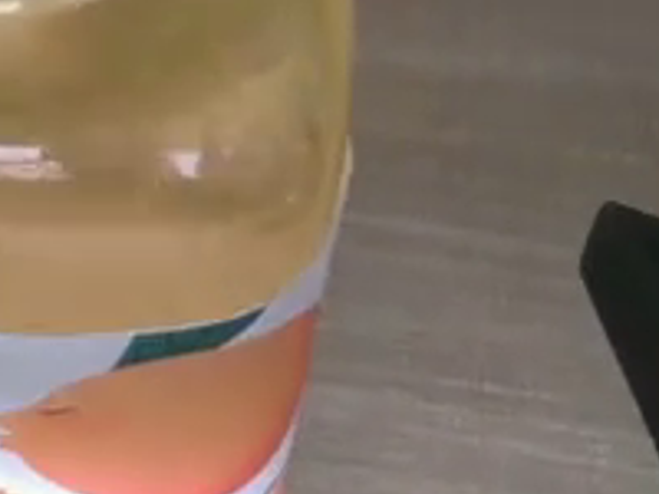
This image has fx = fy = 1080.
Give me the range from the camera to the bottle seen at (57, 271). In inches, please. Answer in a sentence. Looking through the camera, the bottle seen at (57, 271) is about 3.4 inches away.
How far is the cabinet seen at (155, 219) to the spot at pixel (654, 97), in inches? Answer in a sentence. I can't spot any cabinet.
